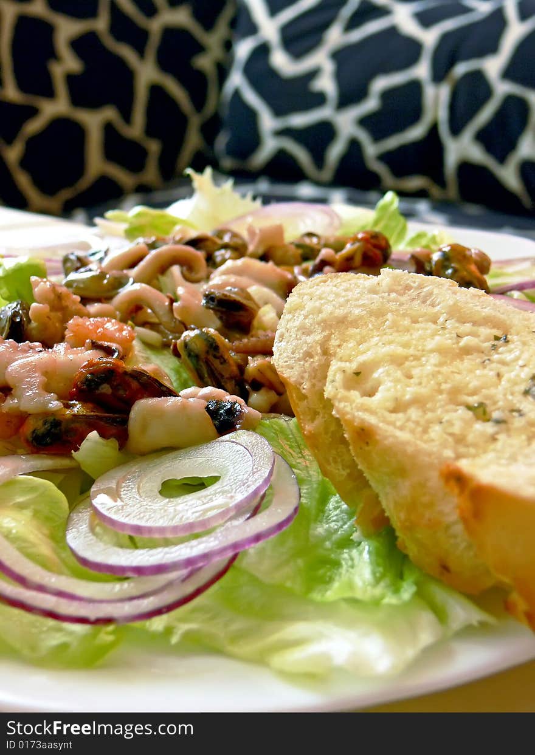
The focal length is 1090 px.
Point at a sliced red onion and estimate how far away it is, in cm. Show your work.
Pixel: (193, 547)
Endpoints: (78, 559), (295, 511)
Apparent size = sqrt((295 - 78)**2 + (559 - 511)**2) = 222 px
Actual size ~ 5.1 cm
Distance = focal length * actual size / apparent size = 1090 * 5.1 / 222 = 25.0 cm
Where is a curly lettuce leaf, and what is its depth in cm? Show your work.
Pixel: (388, 224)
Endpoints: (332, 206), (448, 241)
Apparent size = sqrt((448 - 332)**2 + (241 - 206)**2) = 121 px
Actual size ~ 5.7 cm
Distance = focal length * actual size / apparent size = 1090 * 5.7 / 121 = 51.3 cm
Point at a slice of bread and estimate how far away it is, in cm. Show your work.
Pixel: (307, 394)
Endpoints: (296, 290), (366, 528)
Apparent size = sqrt((366 - 296)**2 + (528 - 290)**2) = 248 px
Actual size ~ 6.5 cm
Distance = focal length * actual size / apparent size = 1090 * 6.5 / 248 = 28.6 cm
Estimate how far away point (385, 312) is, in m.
0.30
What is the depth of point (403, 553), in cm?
25.9
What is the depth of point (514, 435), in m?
0.25
